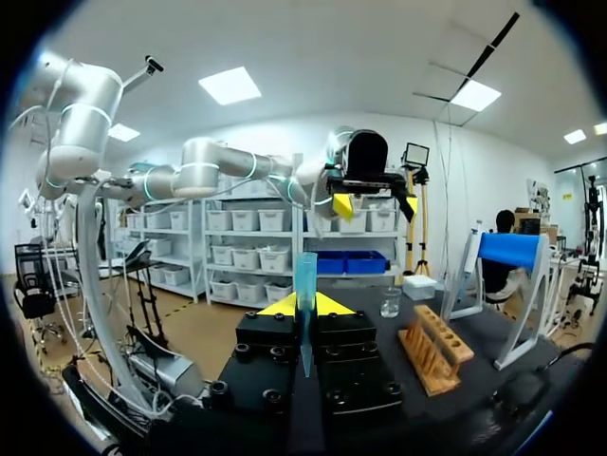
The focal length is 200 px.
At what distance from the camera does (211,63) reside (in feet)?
4.58

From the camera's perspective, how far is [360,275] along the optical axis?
192.4 cm

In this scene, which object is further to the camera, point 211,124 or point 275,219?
point 211,124

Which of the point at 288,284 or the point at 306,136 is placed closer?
the point at 288,284

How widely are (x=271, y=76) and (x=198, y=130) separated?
1837mm

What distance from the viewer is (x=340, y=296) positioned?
2.497ft

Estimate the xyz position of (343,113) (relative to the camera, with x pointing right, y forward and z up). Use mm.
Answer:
(525, 2559, 1559)

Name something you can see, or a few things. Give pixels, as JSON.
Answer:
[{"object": "rack", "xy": [435, 347]}]

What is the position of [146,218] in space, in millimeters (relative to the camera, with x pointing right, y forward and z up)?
(-2567, 2437, 60)

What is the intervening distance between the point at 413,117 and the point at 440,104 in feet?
1.71

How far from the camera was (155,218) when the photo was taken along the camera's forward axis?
2.37 meters

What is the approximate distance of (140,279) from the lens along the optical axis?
8.454ft

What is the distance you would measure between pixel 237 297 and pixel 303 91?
265.6 centimetres

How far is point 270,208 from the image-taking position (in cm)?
254.4

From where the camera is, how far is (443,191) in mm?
2341

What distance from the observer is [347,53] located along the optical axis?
4.568 feet

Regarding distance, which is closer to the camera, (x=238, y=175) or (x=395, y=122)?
(x=238, y=175)

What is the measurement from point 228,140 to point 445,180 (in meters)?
3.33
